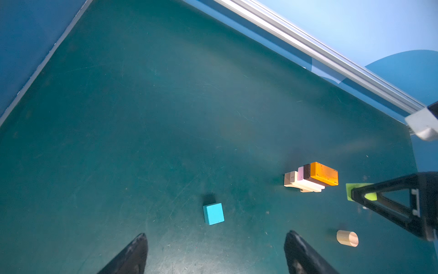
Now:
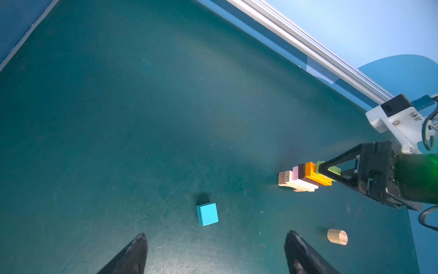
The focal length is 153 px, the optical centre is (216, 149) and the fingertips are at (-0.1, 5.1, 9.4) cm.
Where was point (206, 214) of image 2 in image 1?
[212, 214]
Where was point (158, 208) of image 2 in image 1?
[167, 208]
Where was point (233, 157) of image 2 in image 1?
[239, 159]
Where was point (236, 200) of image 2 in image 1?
[242, 201]
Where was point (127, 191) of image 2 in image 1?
[139, 191]
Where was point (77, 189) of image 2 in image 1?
[94, 190]
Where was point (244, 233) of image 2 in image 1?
[250, 233]
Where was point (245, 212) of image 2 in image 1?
[250, 212]
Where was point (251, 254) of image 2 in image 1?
[258, 253]
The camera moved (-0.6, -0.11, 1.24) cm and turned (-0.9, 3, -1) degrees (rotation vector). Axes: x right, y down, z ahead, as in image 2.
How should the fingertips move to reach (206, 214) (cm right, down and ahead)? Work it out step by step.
Match in image 1: (212, 214)
Lens distortion: small
Without the rotation = (212, 214) rotated by (0.9, -3, 1) degrees = (203, 211)
Disparity in x = 203 - 206 = -3 px, too small to triangulate
Depth ≈ 26.3 cm
Right of the camera ≈ -1.7 cm
Down from the camera ≈ 10.2 cm
From the fingertips = (right, down, depth) - fingertips = (-1.7, 10.2, 26.3) - (-0.1, 5.1, 9.4) = (-1.6, 5.1, 16.9) cm
If I closed now, would that point be between the fingertips? no
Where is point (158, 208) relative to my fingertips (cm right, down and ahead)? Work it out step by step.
Match in image 1: (167, 208)
Lens distortion: small
Without the rotation = (167, 208) rotated by (0.9, -3, 1) degrees = (157, 205)
Disparity in y = 205 - 208 = -3 px, too small to triangulate
Depth ≈ 26.4 cm
Right of the camera ≈ -9.8 cm
Down from the camera ≈ 9.3 cm
From the fingertips = (right, down, depth) - fingertips = (-9.8, 9.3, 26.4) - (-0.1, 5.1, 9.4) = (-9.7, 4.2, 17.0) cm
If I closed now, would that point be between the fingertips? no
